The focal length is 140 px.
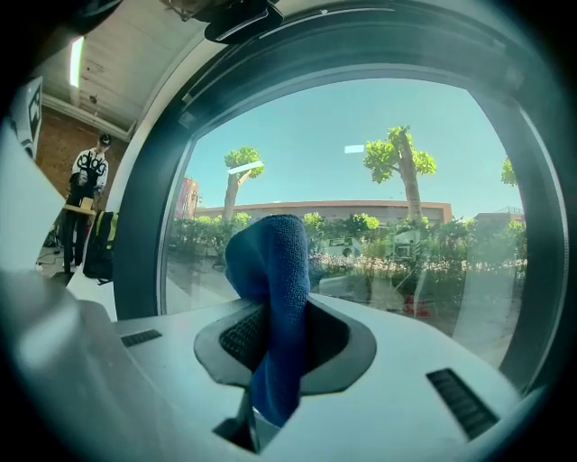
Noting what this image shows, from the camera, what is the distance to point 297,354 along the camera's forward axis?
0.250 feet

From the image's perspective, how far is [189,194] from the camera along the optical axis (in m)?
0.31

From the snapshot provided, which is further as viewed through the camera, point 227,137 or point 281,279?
point 227,137

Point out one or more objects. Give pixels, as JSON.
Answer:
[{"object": "window glass", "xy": [380, 171]}, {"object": "blue cloth", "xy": [273, 290]}]

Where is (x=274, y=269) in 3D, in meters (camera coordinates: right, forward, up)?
(-0.010, 0.093, -0.030)

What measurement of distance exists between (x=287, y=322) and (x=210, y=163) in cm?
36.6

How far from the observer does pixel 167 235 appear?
0.30 meters

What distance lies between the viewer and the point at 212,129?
31.1cm

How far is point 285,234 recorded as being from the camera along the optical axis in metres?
0.10

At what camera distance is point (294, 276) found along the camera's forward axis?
0.09 metres

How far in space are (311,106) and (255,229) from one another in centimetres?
25.0

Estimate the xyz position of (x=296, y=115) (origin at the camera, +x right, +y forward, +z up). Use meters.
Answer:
(0.013, 0.212, 0.210)

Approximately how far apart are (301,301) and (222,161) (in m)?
0.32

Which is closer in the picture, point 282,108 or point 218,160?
point 282,108

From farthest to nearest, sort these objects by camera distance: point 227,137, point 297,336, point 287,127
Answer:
point 227,137, point 287,127, point 297,336

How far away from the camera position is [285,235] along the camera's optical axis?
0.326 ft

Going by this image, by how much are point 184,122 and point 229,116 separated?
16.7 centimetres

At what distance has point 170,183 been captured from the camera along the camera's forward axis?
0.30m
